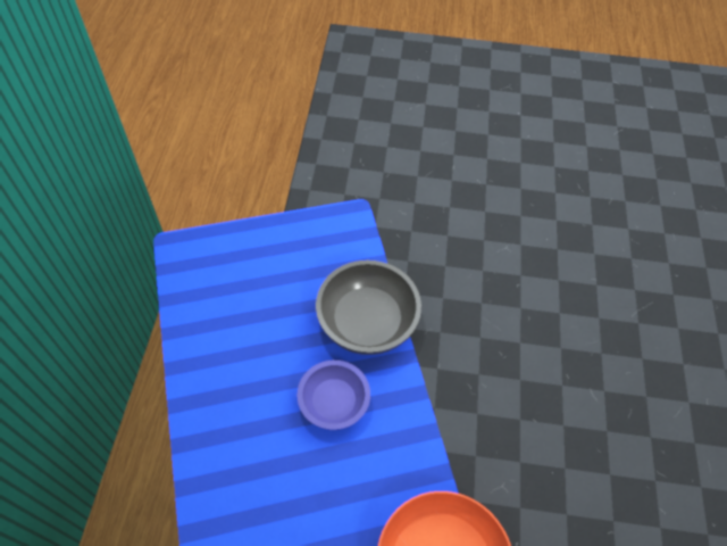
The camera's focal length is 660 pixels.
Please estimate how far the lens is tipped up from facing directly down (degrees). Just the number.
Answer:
33
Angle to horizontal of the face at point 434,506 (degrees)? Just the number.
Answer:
50
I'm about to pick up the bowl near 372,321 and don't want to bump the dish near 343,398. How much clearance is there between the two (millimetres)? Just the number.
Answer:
9
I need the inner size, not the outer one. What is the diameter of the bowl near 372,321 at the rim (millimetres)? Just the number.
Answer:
83
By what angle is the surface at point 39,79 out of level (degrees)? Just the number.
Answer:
90
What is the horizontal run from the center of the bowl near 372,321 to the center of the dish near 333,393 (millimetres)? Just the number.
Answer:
83
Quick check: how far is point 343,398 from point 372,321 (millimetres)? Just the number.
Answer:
76
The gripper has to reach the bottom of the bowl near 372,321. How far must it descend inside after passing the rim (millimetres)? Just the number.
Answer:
21
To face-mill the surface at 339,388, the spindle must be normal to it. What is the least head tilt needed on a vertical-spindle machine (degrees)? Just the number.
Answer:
0
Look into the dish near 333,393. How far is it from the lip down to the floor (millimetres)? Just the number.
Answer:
11
